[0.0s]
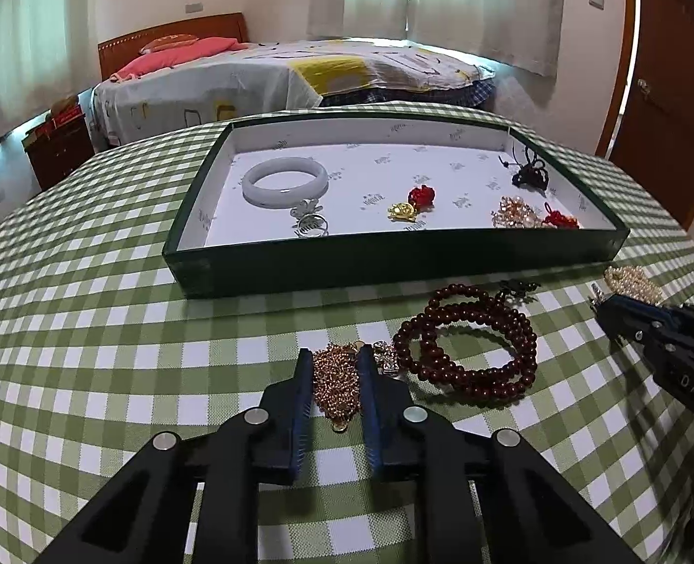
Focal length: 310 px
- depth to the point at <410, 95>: 77 centimeters
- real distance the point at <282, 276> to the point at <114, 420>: 11 centimeters
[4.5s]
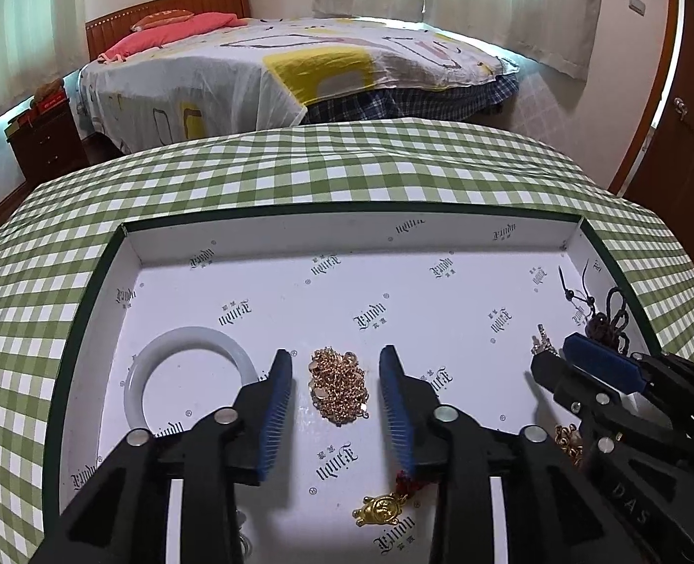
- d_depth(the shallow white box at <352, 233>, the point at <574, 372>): 7 centimeters
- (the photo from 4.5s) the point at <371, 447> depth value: 12 centimeters
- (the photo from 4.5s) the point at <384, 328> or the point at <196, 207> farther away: the point at <196, 207>
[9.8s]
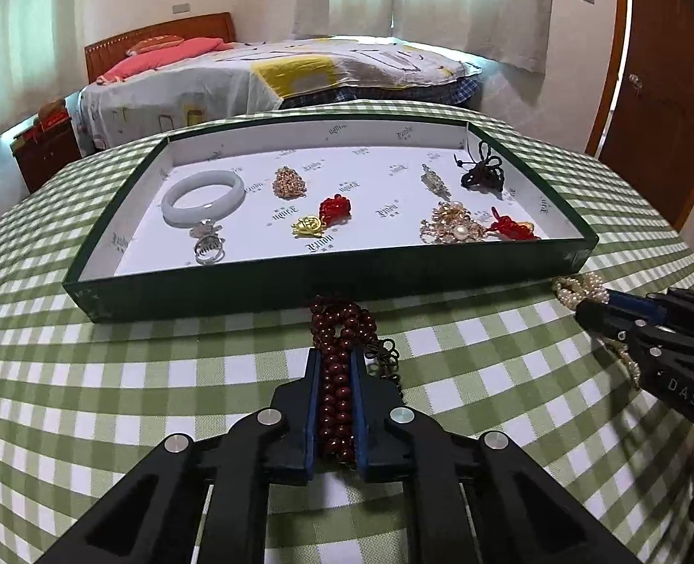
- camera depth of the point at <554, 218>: 19 centimeters
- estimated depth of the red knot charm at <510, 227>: 19 centimeters
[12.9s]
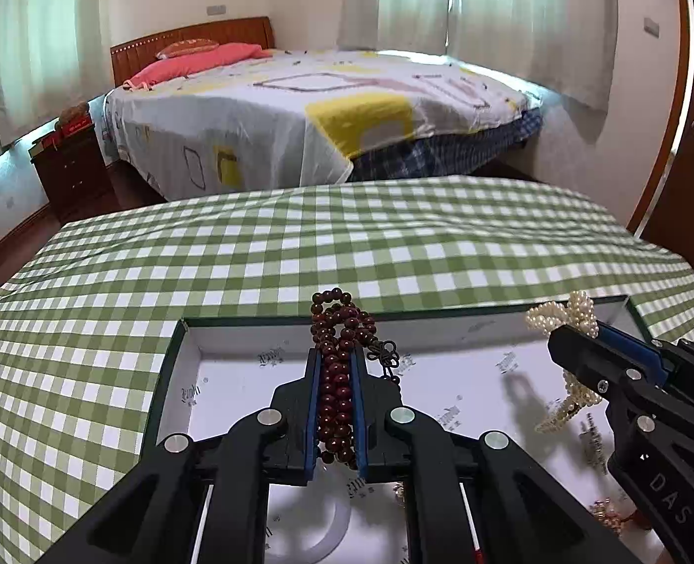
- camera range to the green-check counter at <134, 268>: 23 centimeters
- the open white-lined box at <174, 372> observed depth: 14 centimeters
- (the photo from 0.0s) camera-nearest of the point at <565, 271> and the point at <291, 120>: the point at <565, 271>
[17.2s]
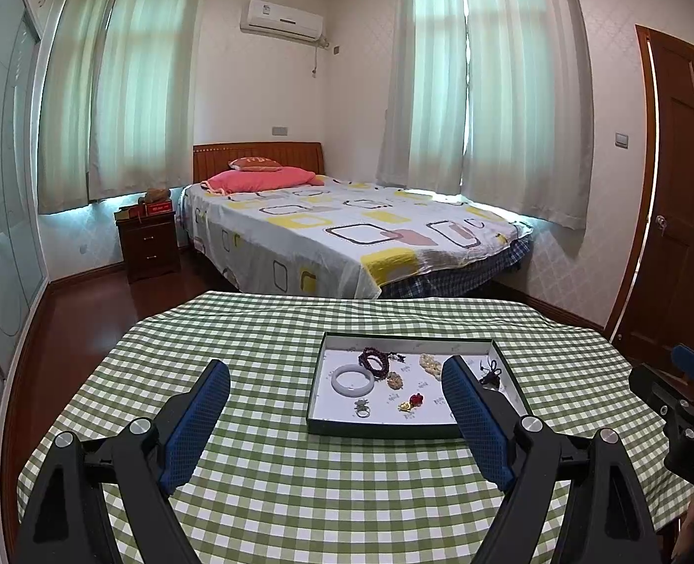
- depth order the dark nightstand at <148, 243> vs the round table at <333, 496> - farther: the dark nightstand
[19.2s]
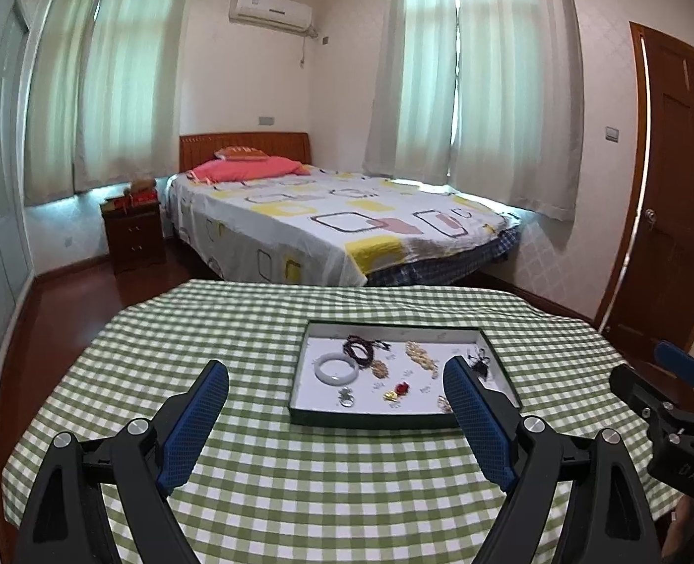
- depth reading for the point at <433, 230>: 115 centimeters
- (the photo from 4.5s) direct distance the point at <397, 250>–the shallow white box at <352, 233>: 3 centimeters
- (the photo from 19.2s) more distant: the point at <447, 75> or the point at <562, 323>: the point at <447, 75>
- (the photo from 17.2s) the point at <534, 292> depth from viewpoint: 174 centimeters
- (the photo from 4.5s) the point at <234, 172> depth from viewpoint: 24 centimeters
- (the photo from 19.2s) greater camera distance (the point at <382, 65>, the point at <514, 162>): the point at <382, 65>
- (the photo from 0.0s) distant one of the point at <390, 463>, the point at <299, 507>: the point at <299, 507>
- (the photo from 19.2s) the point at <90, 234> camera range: 175 centimeters
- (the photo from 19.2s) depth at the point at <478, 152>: 169 centimeters
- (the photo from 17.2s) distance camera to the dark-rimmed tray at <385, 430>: 36 centimeters
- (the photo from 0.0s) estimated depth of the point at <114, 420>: 10 centimeters
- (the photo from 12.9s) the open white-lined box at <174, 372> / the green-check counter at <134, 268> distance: 15 centimeters
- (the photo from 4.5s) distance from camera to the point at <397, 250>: 19 centimeters
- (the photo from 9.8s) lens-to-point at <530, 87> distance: 115 centimeters
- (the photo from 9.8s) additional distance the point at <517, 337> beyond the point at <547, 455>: 4 centimeters
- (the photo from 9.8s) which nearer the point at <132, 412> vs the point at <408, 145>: the point at <132, 412>
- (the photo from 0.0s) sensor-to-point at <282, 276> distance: 15 centimeters
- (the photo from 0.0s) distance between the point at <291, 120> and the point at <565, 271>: 28 centimeters
